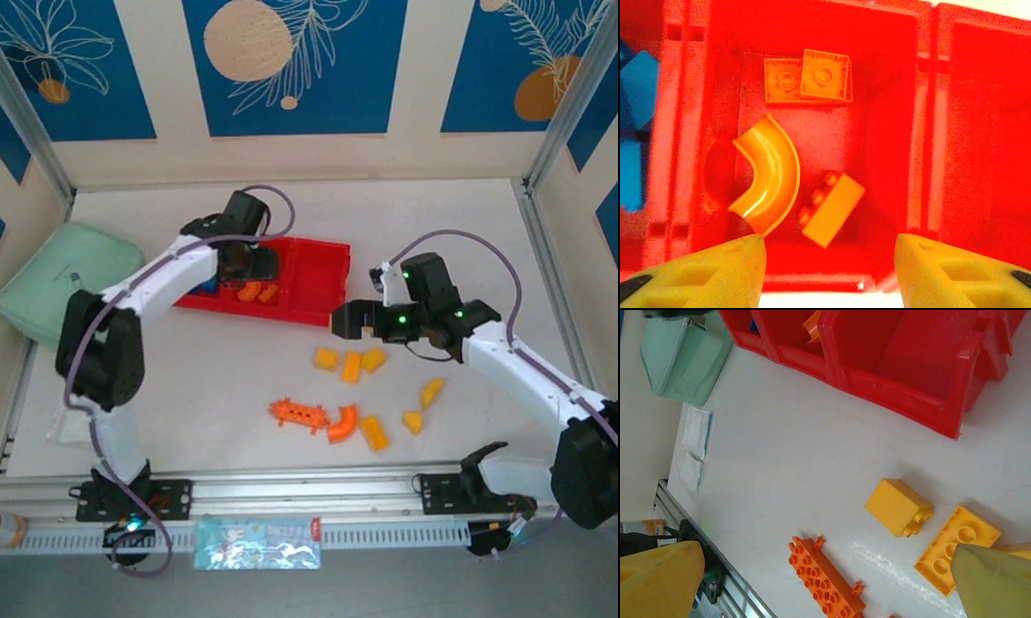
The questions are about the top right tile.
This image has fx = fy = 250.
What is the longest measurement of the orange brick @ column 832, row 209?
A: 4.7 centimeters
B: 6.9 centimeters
A
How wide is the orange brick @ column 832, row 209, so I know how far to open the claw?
2.0 centimeters
